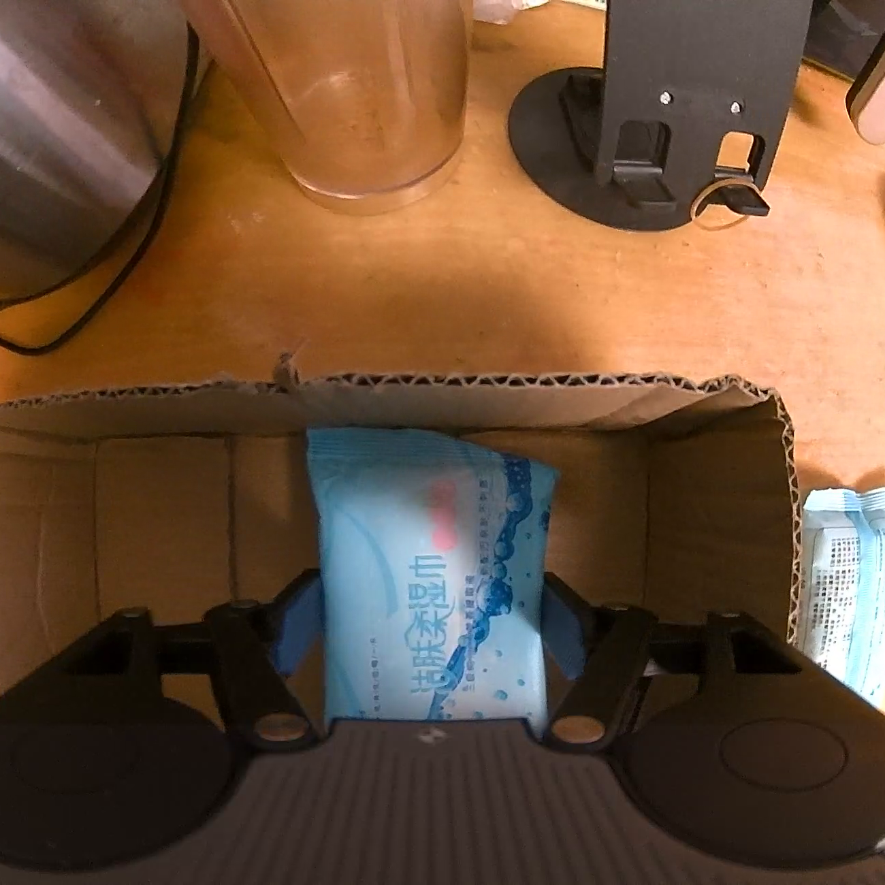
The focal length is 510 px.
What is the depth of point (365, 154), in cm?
13.6
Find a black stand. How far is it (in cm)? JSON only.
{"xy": [663, 115], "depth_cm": 10.7}
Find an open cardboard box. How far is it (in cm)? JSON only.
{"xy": [23, 517], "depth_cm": 13.0}
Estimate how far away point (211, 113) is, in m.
0.178
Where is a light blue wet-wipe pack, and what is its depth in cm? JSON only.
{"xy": [431, 557], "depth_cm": 12.8}
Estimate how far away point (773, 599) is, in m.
0.092
